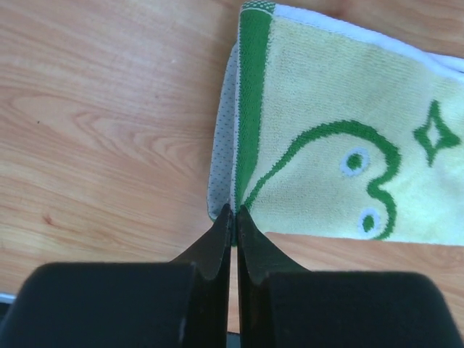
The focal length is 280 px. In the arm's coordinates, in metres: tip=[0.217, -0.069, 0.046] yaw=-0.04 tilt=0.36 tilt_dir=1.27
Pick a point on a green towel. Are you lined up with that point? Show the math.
Green towel: pixel (338, 137)
Spot straight below the gripper: (232, 196)
Error right in the picture: about 0.066 m
Error up in the picture: about 0.029 m
Picture right, in the arm's axes = (cos(yaw), sin(yaw)) = (cos(-0.04), sin(-0.04)) = (0.999, -0.040)
Picture up, in the arm's axes = (-sin(yaw), cos(yaw)) = (0.040, 0.999)
Move = error right * picture right + error up * picture up = 0.066 * (0.999, -0.040) + 0.029 * (0.040, 0.999) = (0.067, 0.026) m
Goal = tip + move = (0.217, -0.069) + (0.067, 0.026) = (0.284, -0.043) m
Length of the move = sqrt(0.067^2 + 0.026^2) = 0.072 m
Lined up (within 0.02 m)? 0.072 >= 0.02, so no
